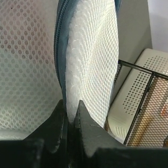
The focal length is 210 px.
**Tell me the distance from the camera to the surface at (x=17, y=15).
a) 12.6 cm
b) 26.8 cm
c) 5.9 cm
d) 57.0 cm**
a

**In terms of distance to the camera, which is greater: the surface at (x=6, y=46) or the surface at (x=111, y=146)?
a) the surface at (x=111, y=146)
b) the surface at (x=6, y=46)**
b

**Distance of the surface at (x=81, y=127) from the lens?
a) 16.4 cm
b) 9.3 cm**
b

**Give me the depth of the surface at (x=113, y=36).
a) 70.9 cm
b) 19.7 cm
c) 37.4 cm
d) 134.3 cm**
b

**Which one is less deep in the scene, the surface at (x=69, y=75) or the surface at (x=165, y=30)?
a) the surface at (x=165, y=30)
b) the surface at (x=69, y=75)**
b

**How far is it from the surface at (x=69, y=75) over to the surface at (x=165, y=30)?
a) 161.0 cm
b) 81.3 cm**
b

